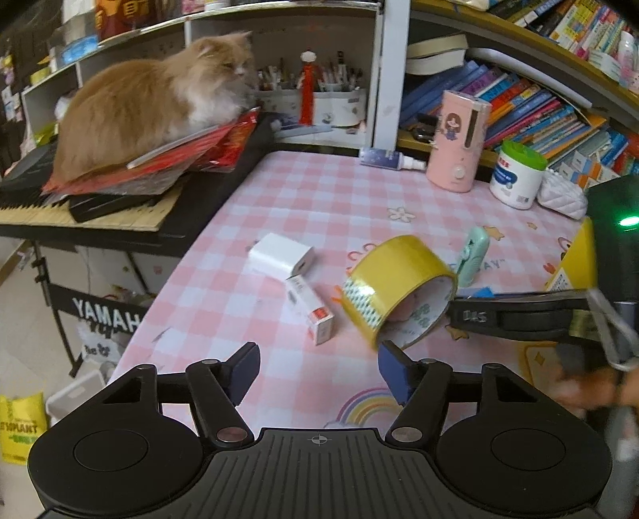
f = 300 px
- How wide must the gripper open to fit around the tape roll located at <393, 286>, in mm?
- around 77 mm
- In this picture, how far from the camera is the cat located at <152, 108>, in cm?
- around 38.1 cm
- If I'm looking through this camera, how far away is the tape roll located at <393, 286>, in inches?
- around 7.5 in
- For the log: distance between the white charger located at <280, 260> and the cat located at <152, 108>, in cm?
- around 37.0 cm
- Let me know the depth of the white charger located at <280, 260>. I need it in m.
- around 0.284 m
